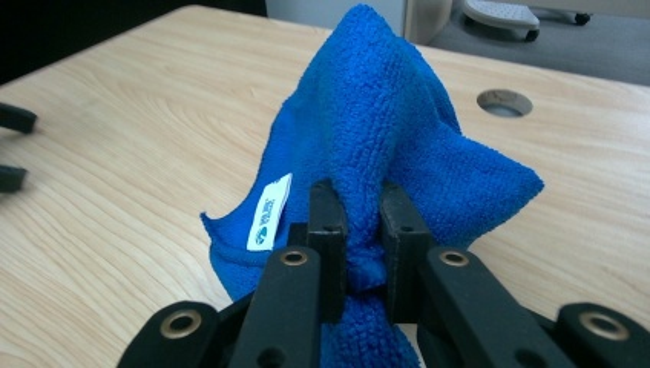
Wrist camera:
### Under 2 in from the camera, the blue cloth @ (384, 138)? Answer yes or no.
no

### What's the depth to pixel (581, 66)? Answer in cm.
~141.7 cm

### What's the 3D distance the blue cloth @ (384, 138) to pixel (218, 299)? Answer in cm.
~15.3 cm

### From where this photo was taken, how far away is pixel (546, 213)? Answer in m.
~0.228 m

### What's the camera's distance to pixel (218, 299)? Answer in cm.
~20.1 cm

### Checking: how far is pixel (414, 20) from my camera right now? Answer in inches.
~56.4 in

